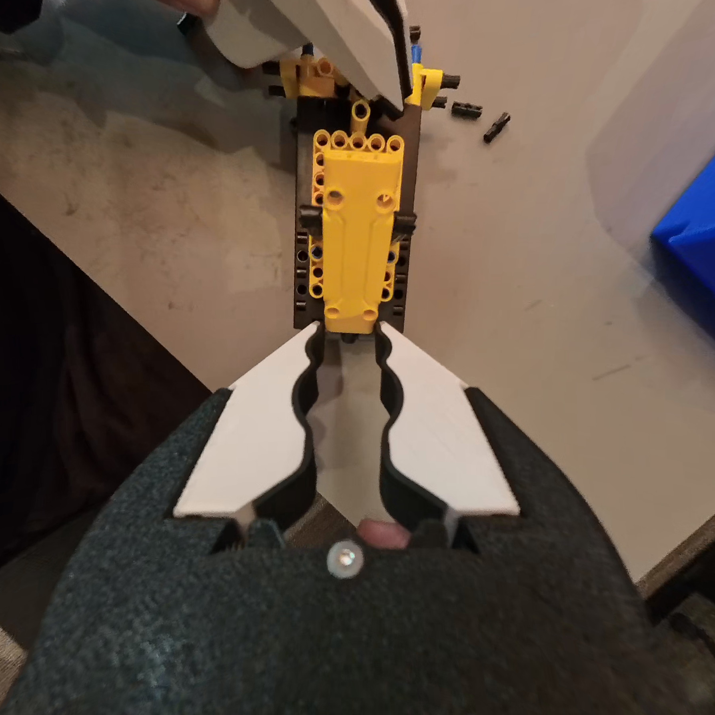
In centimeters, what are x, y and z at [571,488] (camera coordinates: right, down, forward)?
(4.5, 2.7, 6.8)

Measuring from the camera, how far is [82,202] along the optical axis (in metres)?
0.168

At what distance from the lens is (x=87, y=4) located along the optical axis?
0.512 ft

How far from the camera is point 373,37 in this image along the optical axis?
0.111m

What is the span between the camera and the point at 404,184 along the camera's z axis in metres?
0.151

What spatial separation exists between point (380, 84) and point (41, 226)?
184mm

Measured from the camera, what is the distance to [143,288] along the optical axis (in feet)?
0.579

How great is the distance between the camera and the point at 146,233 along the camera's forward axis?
173 mm

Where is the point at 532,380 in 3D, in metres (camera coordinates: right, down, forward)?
(0.110, 0.014, 0.204)

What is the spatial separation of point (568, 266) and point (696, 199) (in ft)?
0.224

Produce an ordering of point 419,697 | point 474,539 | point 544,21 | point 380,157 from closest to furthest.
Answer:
1. point 419,697
2. point 474,539
3. point 380,157
4. point 544,21

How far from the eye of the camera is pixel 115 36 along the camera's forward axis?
159 millimetres

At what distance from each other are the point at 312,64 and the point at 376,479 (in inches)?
8.55

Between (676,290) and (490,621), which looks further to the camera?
(676,290)

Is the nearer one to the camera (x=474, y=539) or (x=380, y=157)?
(x=474, y=539)

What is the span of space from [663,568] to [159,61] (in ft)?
5.639

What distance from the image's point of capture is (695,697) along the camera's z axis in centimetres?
115.8

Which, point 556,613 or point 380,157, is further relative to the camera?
point 380,157

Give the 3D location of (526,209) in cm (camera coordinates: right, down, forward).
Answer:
(9.9, -8.7, 18.9)

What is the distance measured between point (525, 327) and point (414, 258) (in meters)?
0.081

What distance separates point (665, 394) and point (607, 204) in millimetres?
128

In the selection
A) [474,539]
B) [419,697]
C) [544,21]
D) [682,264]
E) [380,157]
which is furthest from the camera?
[682,264]

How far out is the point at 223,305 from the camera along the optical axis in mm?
182
